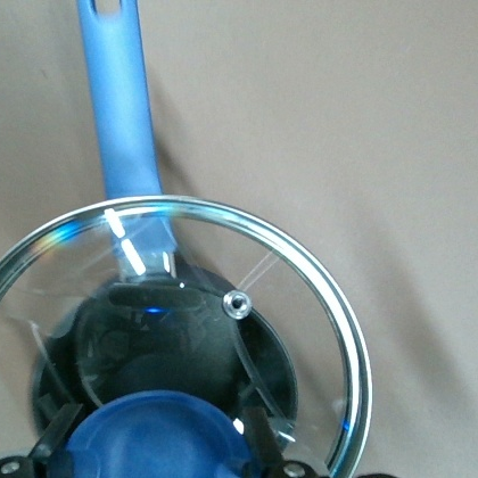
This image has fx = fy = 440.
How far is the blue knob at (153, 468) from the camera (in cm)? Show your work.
Physical size ≈ 5.3 cm
Edges: (71, 468), (242, 468)
Size in the image = 242 - 71 = 171 px
Distance from the camera = focal length * physical size / size in the image = 440 * 5.3 / 171 = 13.6 cm
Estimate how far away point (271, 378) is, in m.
0.204
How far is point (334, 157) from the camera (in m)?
0.326
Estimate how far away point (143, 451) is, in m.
0.139
